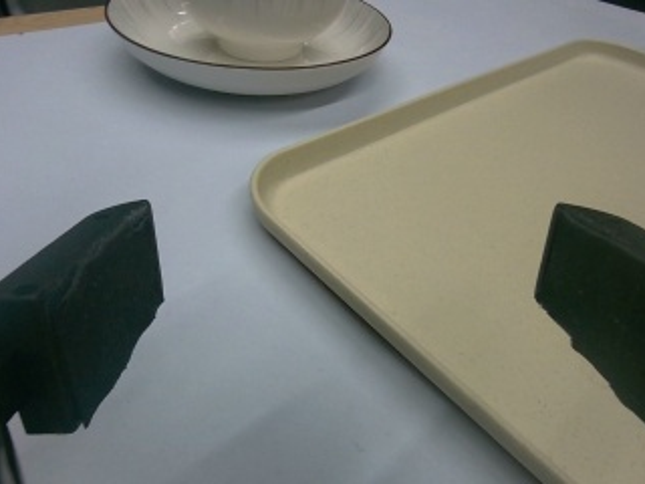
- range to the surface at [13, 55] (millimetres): 274
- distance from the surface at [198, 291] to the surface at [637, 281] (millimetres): 129
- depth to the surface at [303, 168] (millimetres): 210
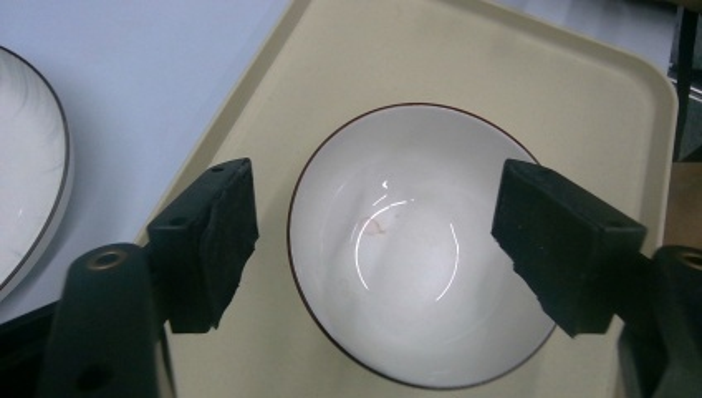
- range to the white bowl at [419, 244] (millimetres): 207
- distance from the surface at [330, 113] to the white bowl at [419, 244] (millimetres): 101
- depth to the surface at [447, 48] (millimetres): 256
